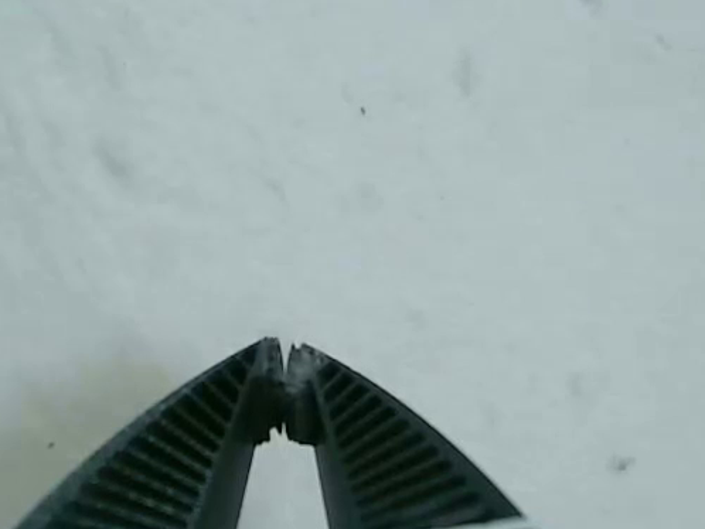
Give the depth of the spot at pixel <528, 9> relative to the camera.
26.9 centimetres
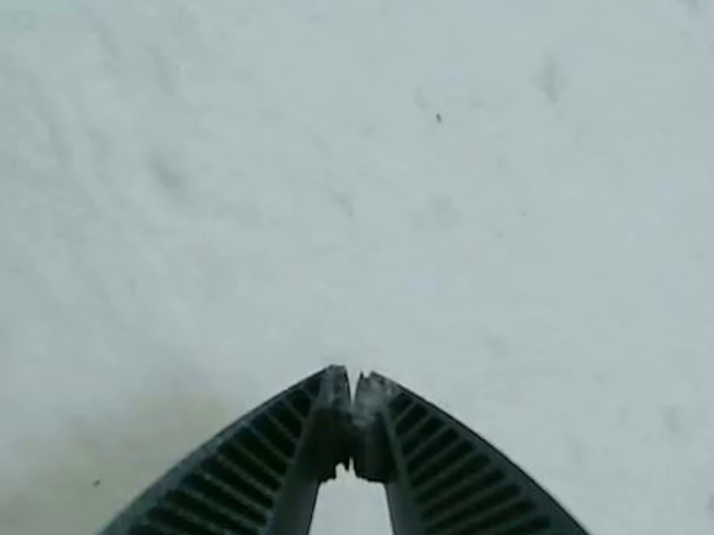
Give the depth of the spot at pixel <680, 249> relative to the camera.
24.3 centimetres
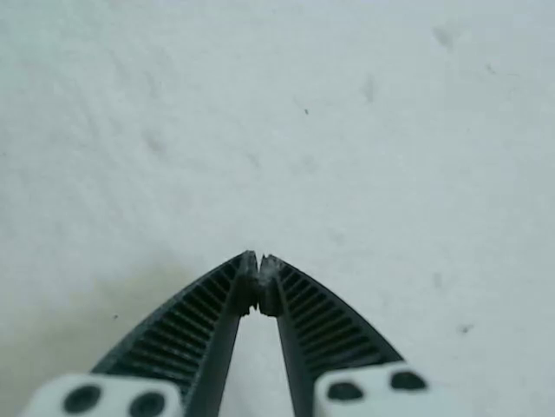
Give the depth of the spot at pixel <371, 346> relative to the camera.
8.9 centimetres
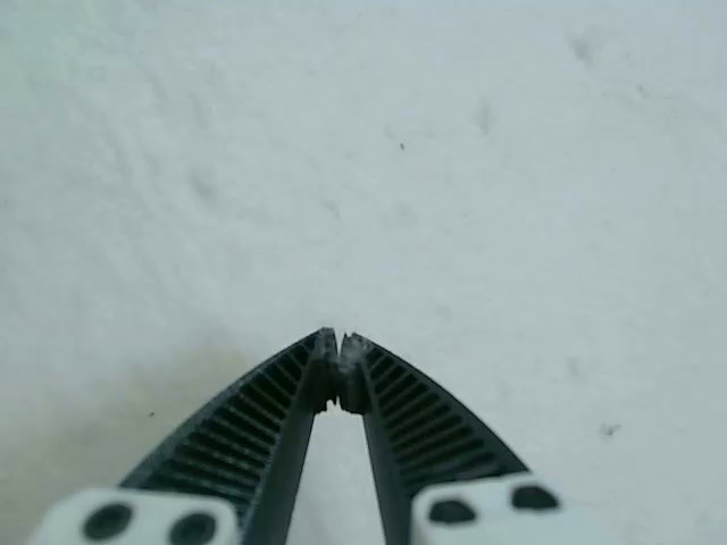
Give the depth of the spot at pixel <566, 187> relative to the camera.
25.1 centimetres
